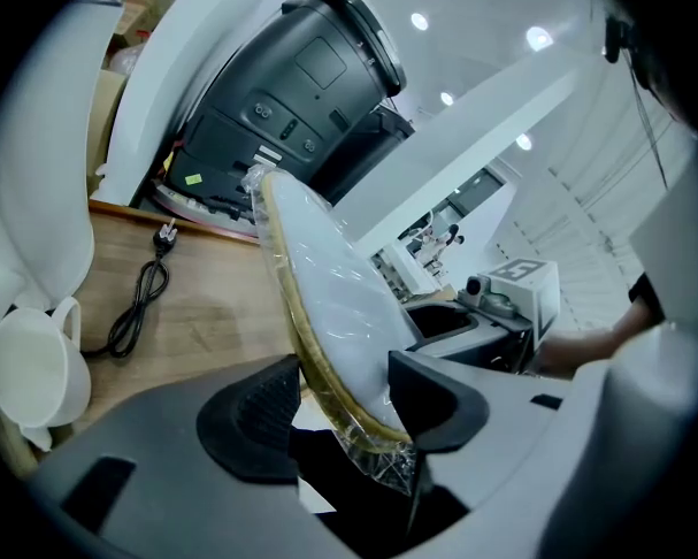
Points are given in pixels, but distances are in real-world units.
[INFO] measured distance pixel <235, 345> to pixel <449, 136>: 91.3 cm.
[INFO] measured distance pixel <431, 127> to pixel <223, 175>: 86.7 cm.
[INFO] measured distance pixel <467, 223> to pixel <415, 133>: 535.0 cm.
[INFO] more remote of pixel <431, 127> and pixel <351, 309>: Pixel <431, 127>.
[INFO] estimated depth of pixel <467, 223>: 460.0 cm.
